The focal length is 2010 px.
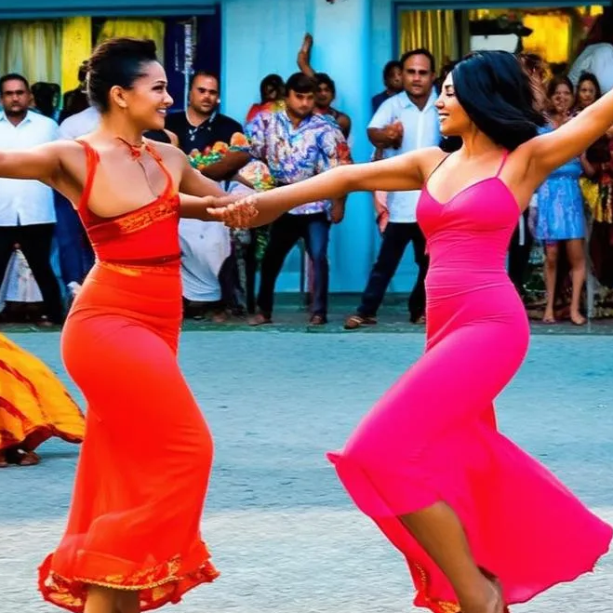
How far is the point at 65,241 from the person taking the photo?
47.1 ft

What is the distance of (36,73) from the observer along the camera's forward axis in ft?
55.3

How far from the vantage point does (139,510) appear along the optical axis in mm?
5320

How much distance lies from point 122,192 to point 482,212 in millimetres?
1003

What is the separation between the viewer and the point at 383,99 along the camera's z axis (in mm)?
15042

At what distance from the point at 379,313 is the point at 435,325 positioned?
9.43 m

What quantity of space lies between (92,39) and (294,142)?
345cm

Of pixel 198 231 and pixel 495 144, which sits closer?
pixel 495 144

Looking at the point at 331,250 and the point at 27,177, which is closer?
the point at 27,177

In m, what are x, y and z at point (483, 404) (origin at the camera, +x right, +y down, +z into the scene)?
(0.48, 0.26, 5.46)

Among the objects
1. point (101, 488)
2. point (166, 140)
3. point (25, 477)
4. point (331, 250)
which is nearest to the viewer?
point (101, 488)

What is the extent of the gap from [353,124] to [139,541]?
10.5 metres

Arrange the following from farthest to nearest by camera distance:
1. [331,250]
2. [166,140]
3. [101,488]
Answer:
[331,250] → [166,140] → [101,488]

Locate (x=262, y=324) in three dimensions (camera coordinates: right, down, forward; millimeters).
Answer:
(-310, 125, 14266)

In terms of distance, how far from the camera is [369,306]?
45.7ft

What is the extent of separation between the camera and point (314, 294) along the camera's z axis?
14057 mm

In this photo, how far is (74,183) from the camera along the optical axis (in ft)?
18.4

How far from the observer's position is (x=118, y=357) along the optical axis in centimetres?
541

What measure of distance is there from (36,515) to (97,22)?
9.67m

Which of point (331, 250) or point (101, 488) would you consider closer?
point (101, 488)

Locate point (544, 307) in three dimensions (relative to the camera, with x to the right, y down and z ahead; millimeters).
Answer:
(1735, 7, 14672)

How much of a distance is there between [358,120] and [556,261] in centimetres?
229

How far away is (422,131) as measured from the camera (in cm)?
1417
